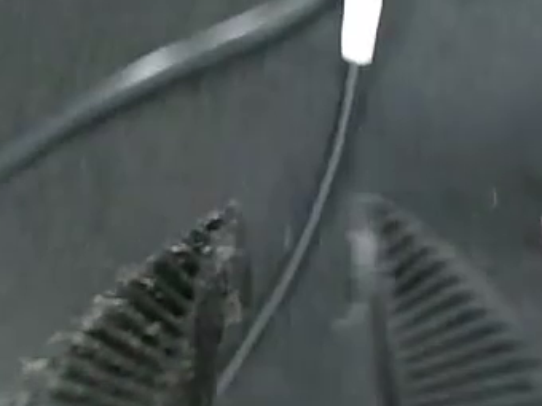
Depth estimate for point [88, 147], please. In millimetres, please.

180 mm

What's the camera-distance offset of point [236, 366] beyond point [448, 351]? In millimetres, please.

116 mm

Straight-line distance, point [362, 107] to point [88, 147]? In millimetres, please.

68 mm

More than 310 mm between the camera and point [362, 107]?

no

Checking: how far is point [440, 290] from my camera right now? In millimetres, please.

104 mm

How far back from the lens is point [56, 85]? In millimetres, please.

173 mm

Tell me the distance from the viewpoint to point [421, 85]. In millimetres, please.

174 mm

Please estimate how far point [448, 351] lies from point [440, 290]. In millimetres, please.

12 mm

